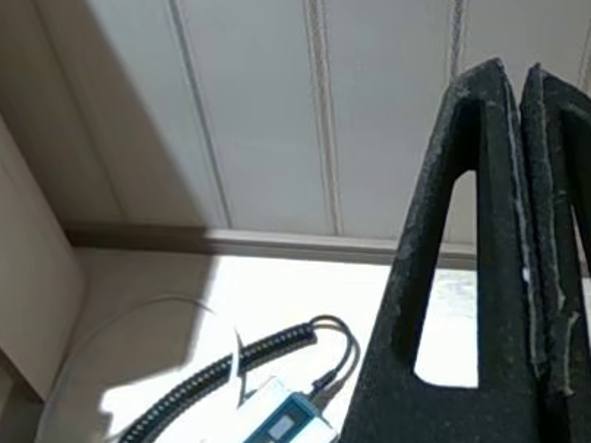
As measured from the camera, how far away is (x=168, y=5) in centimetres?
84.1

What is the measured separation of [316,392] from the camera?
1065 millimetres

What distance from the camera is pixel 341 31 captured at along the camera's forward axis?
0.832 metres

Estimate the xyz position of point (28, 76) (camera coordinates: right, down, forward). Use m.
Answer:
(-0.257, -0.144, 0.967)

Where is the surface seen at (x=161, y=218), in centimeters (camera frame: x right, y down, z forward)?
(-15.3, -0.5, 116.6)

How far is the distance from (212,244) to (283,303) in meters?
0.117

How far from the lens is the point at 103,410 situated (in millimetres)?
1107

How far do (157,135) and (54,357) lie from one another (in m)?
0.282

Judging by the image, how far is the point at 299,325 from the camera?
1.128 m

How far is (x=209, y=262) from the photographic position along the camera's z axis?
3.902 feet

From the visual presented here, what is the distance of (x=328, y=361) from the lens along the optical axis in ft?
3.622

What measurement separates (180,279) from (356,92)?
0.391 meters

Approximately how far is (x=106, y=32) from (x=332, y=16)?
21.7 cm

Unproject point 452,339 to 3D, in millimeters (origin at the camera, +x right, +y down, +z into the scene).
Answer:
(178, 131, 1057)

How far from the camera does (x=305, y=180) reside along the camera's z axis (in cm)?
105.0

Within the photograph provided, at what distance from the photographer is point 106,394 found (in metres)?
1.123

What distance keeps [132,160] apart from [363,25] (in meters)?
0.354

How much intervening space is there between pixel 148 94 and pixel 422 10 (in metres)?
0.307
